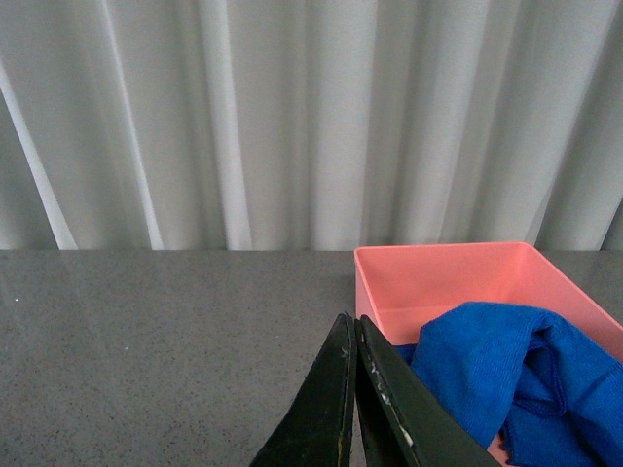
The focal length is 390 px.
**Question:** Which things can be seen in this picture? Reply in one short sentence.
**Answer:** A pink bin, a blue cloth, a dark speckled surface, a pale grey curtain and dark gripper fingers are in view.

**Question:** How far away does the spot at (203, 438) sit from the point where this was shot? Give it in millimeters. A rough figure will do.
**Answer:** 390

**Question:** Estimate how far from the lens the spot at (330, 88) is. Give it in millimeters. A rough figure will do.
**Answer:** 567

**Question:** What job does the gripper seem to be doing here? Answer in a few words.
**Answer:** Moving a cloth into or out of a bin.

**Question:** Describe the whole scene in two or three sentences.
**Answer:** A pink open container sits on the right side of a dark grey speckled surface, with a crumpled blue cloth in it. Dark pointed gripper fingers reach in from the bottom of the view. A pale grey curtain hangs in folds across the background.

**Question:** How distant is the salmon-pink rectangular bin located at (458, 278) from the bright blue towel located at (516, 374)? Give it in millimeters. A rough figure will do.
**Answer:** 220

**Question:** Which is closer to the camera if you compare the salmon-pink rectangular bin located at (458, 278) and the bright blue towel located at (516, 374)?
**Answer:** bright blue towel

